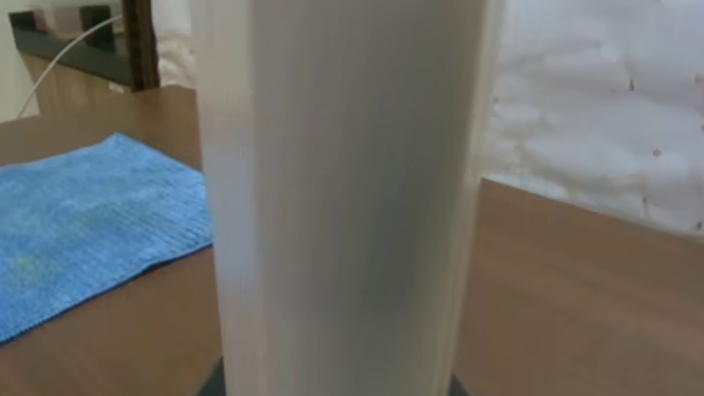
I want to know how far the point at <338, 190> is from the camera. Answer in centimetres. 5 centimetres
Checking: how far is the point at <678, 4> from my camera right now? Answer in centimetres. 42 centimetres
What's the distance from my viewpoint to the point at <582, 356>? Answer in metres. 0.34 metres
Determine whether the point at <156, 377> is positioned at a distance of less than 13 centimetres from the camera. no
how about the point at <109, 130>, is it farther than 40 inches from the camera no
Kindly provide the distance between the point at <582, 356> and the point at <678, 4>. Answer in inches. 11 inches
